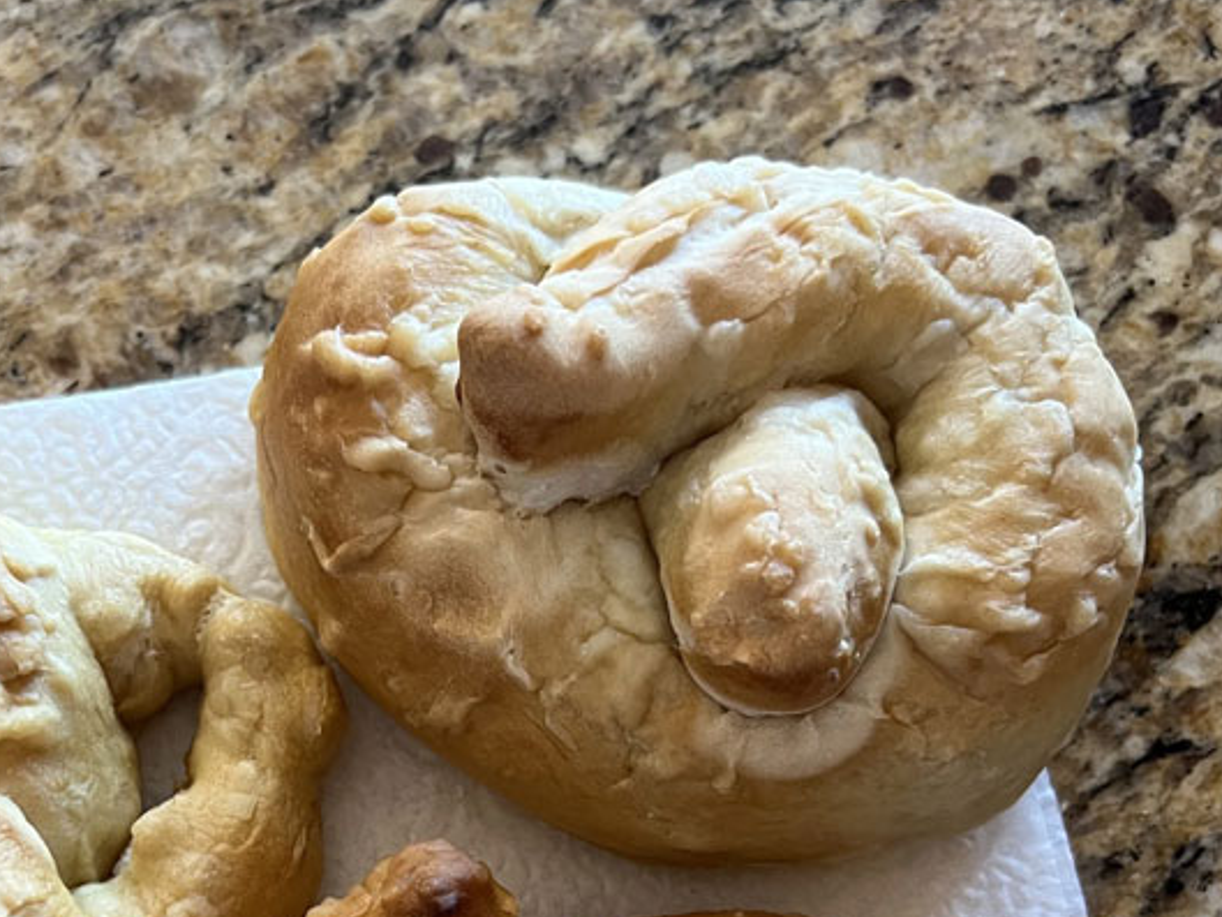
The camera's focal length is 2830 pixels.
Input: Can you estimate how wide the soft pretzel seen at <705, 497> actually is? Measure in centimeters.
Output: 11.2 centimeters
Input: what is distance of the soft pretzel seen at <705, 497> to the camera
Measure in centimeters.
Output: 34.3 centimeters
